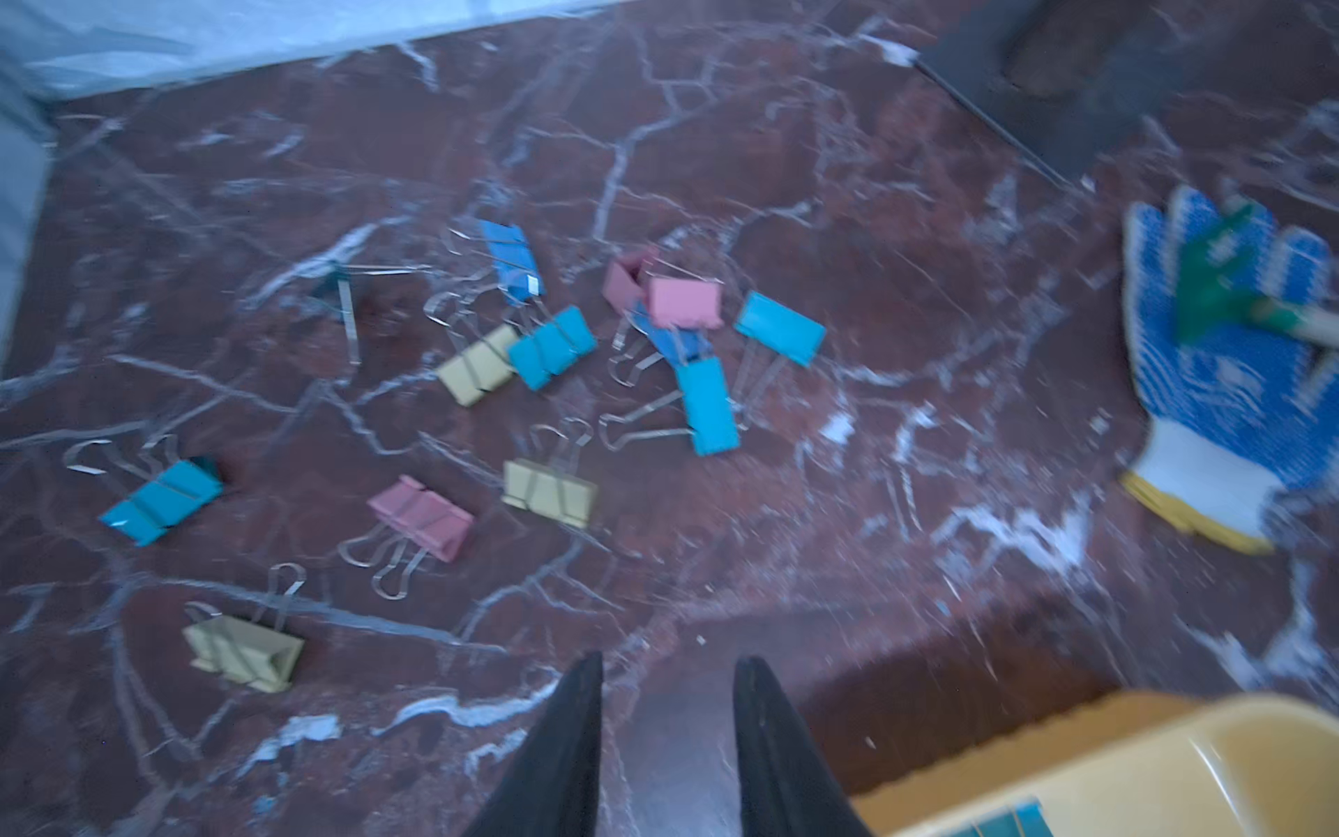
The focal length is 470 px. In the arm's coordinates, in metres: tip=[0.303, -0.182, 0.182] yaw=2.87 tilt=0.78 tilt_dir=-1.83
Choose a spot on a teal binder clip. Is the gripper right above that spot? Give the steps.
Teal binder clip: at (178, 489)
Where the gripper would land: (670, 615)
Offset right in the image ≈ -0.290 m
Offset up in the image ≈ 0.067 m
Image right, in the arm's axes = (cos(yaw), sin(yaw)) = (cos(2.87), sin(2.87)) = (-0.963, 0.268)
Image up, in the arm's axes = (-sin(yaw), cos(yaw)) = (-0.268, -0.963)
Move = offset right × image right + offset up × image up = -0.290 × (-0.963, 0.268) + 0.067 × (-0.268, -0.963) = (0.261, -0.142) m
New position = tip + move = (0.303, -0.182) + (0.261, -0.142) = (0.564, -0.324) m
Length of the move = √(0.261² + (-0.142)²) = 0.297 m
Lined up (within 0.02 m)? 0.297 ≥ 0.02, so no
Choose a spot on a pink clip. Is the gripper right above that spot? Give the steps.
Pink clip: at (411, 510)
Where the gripper would land: (670, 615)
Offset right in the image ≈ -0.148 m
Offset up in the image ≈ 0.054 m
Image right, in the arm's axes = (cos(yaw), sin(yaw)) = (cos(2.87), sin(2.87)) = (-0.963, 0.268)
Image up, in the arm's axes = (-sin(yaw), cos(yaw)) = (-0.268, -0.963)
Move = offset right × image right + offset up × image up = -0.148 × (-0.963, 0.268) + 0.054 × (-0.268, -0.963) = (0.128, -0.092) m
New position = tip + move = (0.303, -0.182) + (0.128, -0.092) = (0.431, -0.274) m
Length of the move = √(0.128² + (-0.092)²) = 0.158 m
Lined up (within 0.02 m)? 0.158 ≥ 0.02, so no
